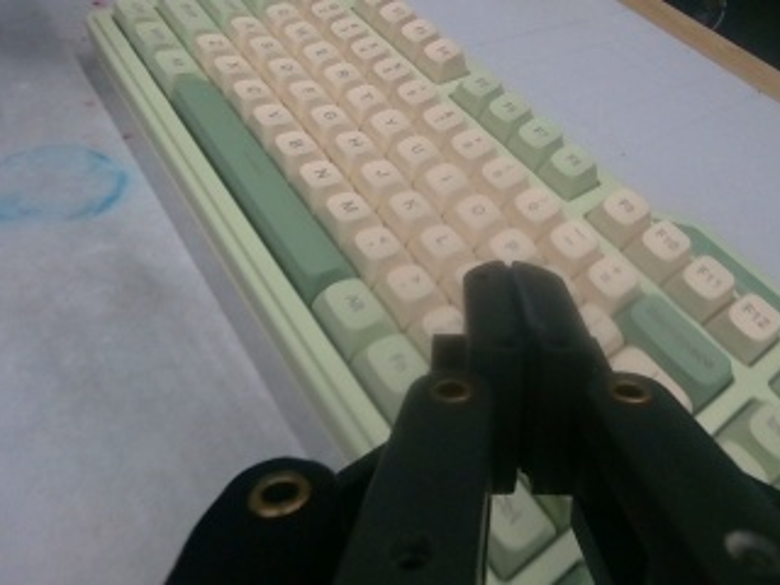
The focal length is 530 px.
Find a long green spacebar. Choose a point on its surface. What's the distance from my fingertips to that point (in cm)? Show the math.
Where the fingertips would meet: pixel (502, 310), depth ≈ 11.0 cm
Long green spacebar: pixel (313, 262), depth ≈ 16.2 cm
Ahead = object depth - fingertip depth = 16.2 - 11.0 = 5.2 cm
Right of the fingertips ≈ -5.4 cm
Down from the fingertips ≈ -1.3 cm
Total distance = sqrt(ahead^2 + right^2 + down^2) = sqrt(5.2^2 + (-5.4)^2 + (-1.3)^2) = 7.6 cm
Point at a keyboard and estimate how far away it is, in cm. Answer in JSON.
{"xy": [374, 171], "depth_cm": 18.9}
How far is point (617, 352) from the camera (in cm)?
15.9
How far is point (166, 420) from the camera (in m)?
0.15
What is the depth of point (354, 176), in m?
0.19
